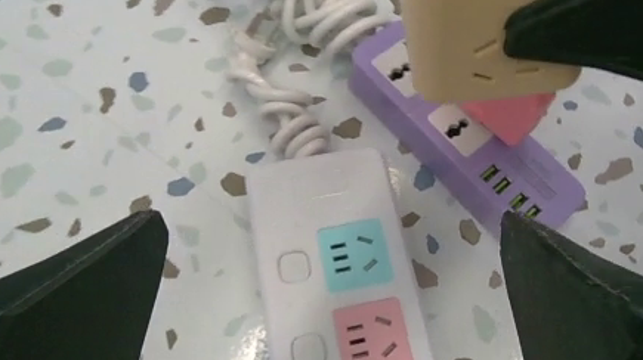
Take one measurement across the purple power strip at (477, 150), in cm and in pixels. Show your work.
True size: about 15.6 cm
Edge pixels: (366, 40), (555, 227)
Size in pixels = sqrt((555 - 366)^2 + (227 - 40)^2) = 266 px
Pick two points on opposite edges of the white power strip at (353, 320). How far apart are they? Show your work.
True size: about 7.5 cm
Edge pixels: (268, 332), (421, 311)
Size in pixels = sqrt((421 - 268)^2 + (332 - 311)^2) = 154 px
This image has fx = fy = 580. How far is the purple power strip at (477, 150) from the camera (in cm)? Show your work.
Distance = focal length * true size / size in pixels = 580 * 15.6 / 266 = 34.0 cm
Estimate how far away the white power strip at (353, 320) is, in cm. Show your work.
Distance = focal length * true size / size in pixels = 580 * 7.5 / 154 = 28.2 cm
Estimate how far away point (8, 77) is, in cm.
36.4
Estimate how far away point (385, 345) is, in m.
0.275
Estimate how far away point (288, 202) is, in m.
0.306
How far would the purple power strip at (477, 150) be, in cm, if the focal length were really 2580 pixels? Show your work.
Distance = focal length * true size / size in pixels = 2580 * 15.6 / 266 = 151.3 cm
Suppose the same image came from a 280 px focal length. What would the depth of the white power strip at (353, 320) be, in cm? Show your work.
Distance = focal length * true size / size in pixels = 280 * 7.5 / 154 = 13.6 cm
